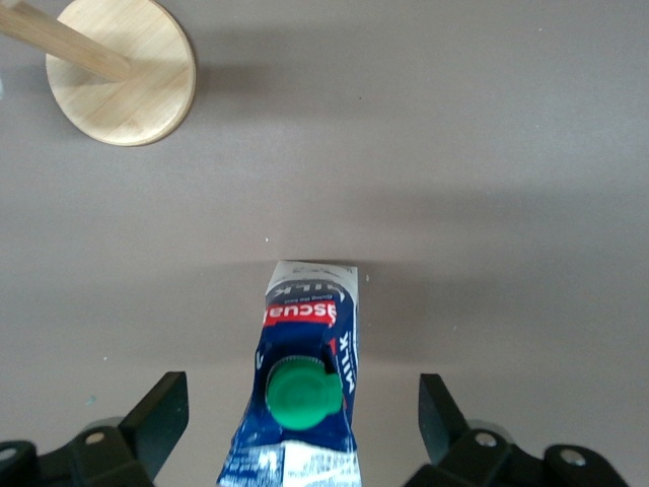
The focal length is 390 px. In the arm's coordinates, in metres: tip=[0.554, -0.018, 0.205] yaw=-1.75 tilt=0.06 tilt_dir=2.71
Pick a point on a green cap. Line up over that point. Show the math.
Green cap: at (302, 393)
Going straight down, the gripper lands at: (305, 377)
Error right in the image: about -0.002 m
Error up in the image: about -0.007 m
Image right, in the arm's axes = (cos(yaw), sin(yaw)) = (cos(-1.75), sin(-1.75)) = (-0.178, -0.984)
Image up, in the arm's axes = (-sin(yaw), cos(yaw)) = (0.984, -0.178)
Move = error right * image right + error up * image up = -0.002 * (-0.178, -0.984) + (-0.007) * (0.984, -0.178) = (-0.007, 0.003) m
New position = tip + move = (0.554, -0.018) + (-0.007, 0.003) = (0.547, -0.015) m
Length of the move = sqrt((-0.007)^2 + 0.003^2) = 0.008 m
Lined up already (within 0.02 m)? 0.008 < 0.02, so yes
